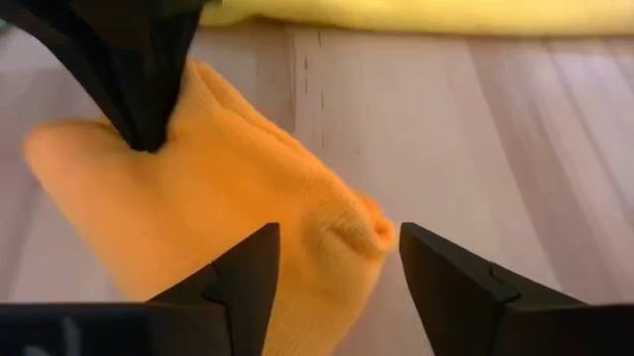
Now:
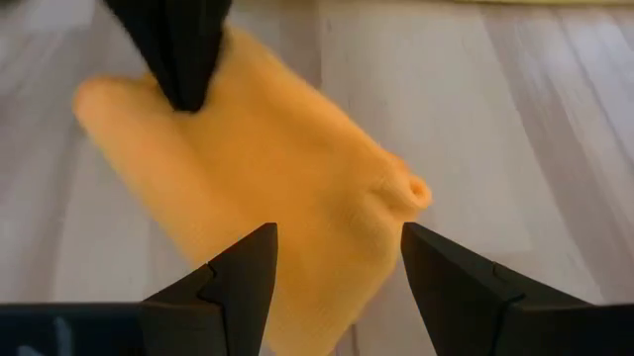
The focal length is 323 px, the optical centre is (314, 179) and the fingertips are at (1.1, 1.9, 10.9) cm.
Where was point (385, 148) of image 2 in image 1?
[353, 189]
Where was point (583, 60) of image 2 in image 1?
[577, 97]
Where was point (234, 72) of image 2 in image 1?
[196, 109]
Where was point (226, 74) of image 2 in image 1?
[188, 111]
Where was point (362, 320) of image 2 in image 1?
out of view
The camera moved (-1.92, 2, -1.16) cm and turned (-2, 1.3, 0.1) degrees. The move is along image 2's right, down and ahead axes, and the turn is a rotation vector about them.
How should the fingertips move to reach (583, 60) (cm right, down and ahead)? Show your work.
Same point in image 1: (577, 97)
Lens distortion: small
Without the rotation = (577, 97) rotated by (2, -1.3, -0.1) degrees = (567, 86)
Parallax in y = 86 - 60 = 26 px
Pixels from centre = 86 - 179 = -93 px
Depth = (focal length * move down - pixels from centre * move ahead) / parallax = (323 * 2 - (-93) * (-1.16)) / 26 = (646 - 107.88) / 26 = 538.12 / 26 = 20.7 cm
Right of the camera ≈ 17.5 cm
Down from the camera ≈ -7.8 cm
From the fingertips = (right, down, depth) - fingertips = (17.5, -7.8, 20.7) - (1.1, 1.9, 10.9) = (16.4, -9.7, 9.8) cm
Between the fingers? no
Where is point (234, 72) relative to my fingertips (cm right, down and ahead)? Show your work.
Same point in image 1: (196, 109)
Lens distortion: small
Without the rotation = (196, 109) rotated by (2, -1.3, -0.1) degrees = (186, 97)
Parallax in x = 186 - 234 = -48 px
Pixels from centre = 186 - 314 = -128 px
Depth = (focal length * move right - pixels from centre * move ahead) / parallax = (323 * (-1.92) - (-128) * (-1.16)) / (-48) = (-620.16 - 148.48) / (-48) = -768.64 / (-48) = 16.0 cm
Right of the camera = (x - centre x) * depth / focal length = (234 - 314) * 16.0 / 323 = -4.0 cm
Down from the camera = (y - centre y) * depth / focal length = (72 - 179) * 16.0 / 323 = -5.3 cm
From the fingertips = (right, down, depth) - fingertips = (-4.0, -5.3, 16.0) - (1.1, 1.9, 10.9) = (-5.1, -7.2, 5.1) cm
Between the fingers? no
